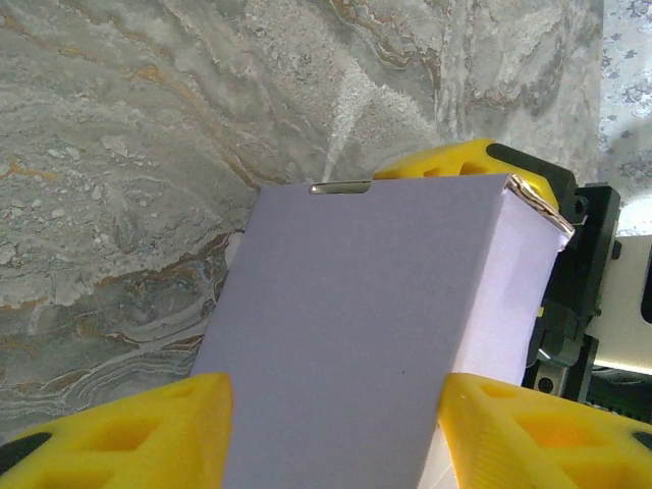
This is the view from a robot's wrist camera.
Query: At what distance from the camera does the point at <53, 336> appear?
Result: 6.2 inches
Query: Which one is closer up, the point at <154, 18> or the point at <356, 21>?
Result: the point at <154, 18>
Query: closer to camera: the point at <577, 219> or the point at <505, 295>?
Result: the point at <505, 295>
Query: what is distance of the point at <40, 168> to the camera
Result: 5.8 inches
